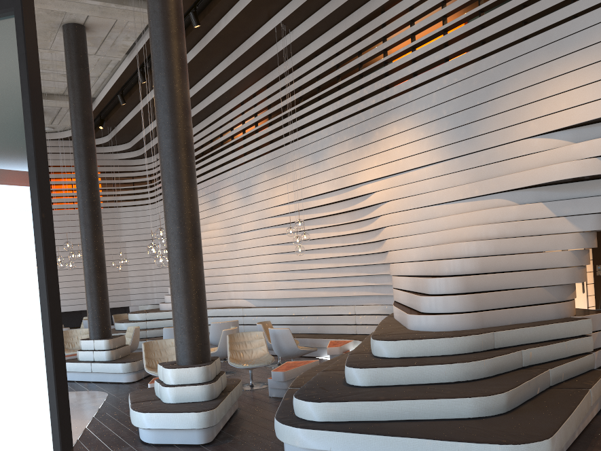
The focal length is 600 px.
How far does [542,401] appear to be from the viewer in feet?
16.2

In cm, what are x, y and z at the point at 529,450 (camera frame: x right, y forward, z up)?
(152, 386, -149)

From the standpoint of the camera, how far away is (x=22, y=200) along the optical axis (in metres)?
1.68

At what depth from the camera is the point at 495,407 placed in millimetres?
4551

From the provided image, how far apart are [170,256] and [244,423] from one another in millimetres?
1984

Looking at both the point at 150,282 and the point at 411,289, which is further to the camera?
the point at 150,282

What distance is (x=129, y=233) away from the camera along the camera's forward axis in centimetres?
1822

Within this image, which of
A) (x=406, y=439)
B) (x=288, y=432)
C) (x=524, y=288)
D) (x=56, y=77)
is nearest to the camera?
(x=406, y=439)

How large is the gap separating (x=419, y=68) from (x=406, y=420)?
16.9 ft

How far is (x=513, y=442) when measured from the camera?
3.89 metres

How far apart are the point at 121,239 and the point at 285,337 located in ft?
34.9

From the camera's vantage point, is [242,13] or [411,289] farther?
[242,13]

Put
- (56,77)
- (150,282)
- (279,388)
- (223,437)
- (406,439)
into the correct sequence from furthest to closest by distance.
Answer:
(150,282)
(56,77)
(279,388)
(223,437)
(406,439)

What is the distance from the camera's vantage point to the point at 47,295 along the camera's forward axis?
5.29ft

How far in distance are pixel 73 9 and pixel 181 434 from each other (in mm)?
7302

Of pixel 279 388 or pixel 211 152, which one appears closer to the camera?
pixel 279 388

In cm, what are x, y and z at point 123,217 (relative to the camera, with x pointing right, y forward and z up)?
(-539, 1824, 25)

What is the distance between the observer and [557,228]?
254 inches

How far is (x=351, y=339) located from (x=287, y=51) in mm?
5105

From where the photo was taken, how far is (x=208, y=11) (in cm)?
1029

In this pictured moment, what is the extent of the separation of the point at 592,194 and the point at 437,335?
7.90 ft

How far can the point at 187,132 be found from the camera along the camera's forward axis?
254 inches

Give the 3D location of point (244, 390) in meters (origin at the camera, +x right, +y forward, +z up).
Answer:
(-0.79, 8.17, -2.31)
